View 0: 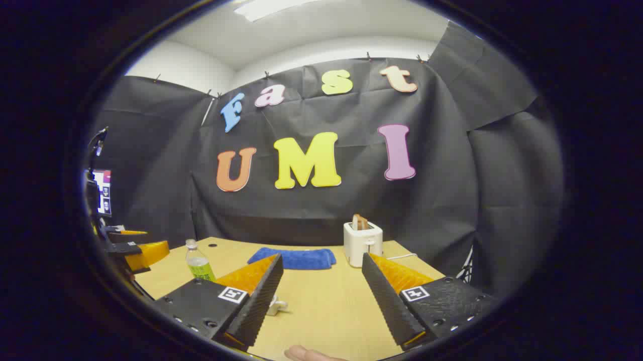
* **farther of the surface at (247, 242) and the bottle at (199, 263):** the surface at (247, 242)
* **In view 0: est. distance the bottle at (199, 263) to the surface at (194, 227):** 97.6cm
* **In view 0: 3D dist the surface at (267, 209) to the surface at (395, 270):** 80.0cm
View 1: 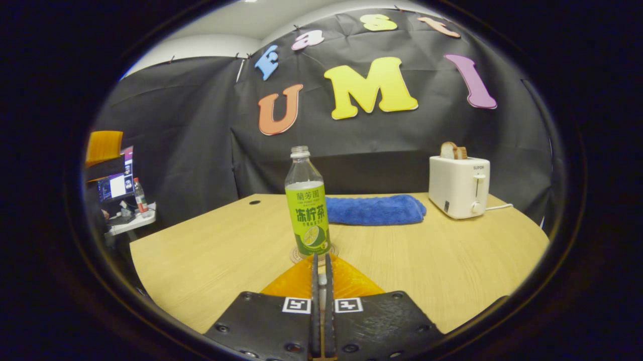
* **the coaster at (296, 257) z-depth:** 28.0cm
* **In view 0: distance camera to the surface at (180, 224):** 86.4cm
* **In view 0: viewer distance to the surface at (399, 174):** 64.2cm
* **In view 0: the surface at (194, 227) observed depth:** 96.5cm
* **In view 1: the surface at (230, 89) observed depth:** 84.1cm
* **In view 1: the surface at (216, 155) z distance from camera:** 88.9cm
